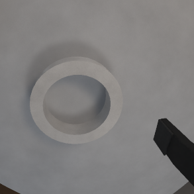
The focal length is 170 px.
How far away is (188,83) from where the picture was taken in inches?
9.05

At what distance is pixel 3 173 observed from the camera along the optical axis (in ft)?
0.80

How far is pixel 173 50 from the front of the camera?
20.3 cm

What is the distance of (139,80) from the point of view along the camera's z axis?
0.692 ft

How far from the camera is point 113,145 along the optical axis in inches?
9.77

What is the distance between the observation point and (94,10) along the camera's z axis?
16.6 centimetres

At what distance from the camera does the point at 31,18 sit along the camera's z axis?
156 mm

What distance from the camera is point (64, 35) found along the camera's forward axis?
0.17 meters

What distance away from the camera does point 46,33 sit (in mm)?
166
